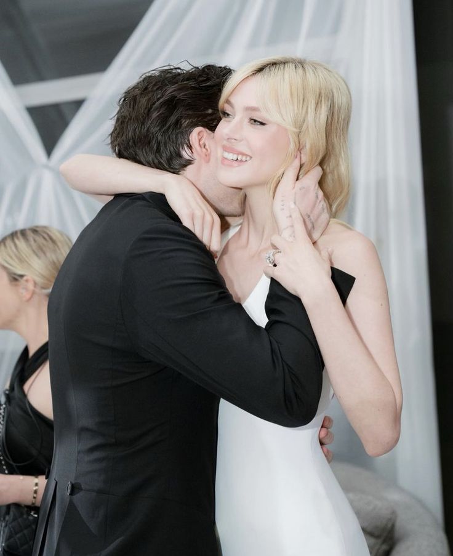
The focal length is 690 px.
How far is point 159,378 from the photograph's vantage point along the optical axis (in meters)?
1.14

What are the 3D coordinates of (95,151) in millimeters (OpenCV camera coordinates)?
(-493, -474, 2592)

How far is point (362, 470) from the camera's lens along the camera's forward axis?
2463mm

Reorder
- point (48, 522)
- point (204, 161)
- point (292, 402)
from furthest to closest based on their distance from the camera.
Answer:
1. point (204, 161)
2. point (48, 522)
3. point (292, 402)

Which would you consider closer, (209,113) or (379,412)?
(379,412)

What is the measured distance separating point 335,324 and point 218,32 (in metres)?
1.69

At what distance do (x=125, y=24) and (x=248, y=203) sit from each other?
5.62ft

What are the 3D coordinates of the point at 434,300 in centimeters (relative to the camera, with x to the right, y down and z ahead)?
(80, 9, 267)

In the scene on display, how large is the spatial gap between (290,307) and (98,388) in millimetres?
342

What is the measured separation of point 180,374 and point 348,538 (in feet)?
1.47

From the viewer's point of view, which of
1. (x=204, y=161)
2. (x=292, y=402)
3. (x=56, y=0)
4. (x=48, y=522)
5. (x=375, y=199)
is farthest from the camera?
(x=56, y=0)

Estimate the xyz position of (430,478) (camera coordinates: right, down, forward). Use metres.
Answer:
(0.71, 0.70, 2.41)

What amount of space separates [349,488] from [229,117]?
145 cm

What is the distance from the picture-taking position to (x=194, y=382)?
3.84ft

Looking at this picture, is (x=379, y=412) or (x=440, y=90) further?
(x=440, y=90)

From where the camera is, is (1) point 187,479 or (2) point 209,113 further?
(2) point 209,113

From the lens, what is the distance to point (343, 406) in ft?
3.71

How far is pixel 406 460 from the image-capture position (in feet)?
7.96

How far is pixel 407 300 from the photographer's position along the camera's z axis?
238 centimetres

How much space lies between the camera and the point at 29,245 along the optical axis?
6.88ft

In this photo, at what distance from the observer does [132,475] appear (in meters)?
1.12

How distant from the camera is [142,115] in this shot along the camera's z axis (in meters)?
1.40

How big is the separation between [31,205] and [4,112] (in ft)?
1.22
